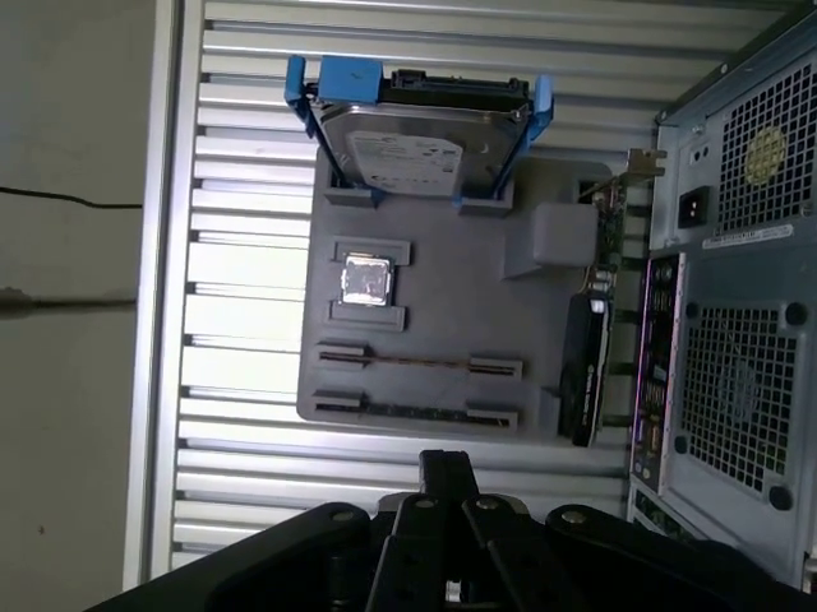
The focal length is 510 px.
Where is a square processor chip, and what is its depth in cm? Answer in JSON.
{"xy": [368, 279], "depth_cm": 35.7}
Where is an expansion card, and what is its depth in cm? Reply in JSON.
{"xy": [582, 370], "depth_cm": 30.0}
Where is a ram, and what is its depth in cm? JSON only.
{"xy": [414, 411], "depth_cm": 36.7}
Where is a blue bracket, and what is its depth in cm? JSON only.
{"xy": [351, 79], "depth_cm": 21.6}
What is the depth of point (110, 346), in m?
1.176
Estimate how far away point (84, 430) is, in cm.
118.5
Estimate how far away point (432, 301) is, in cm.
36.8
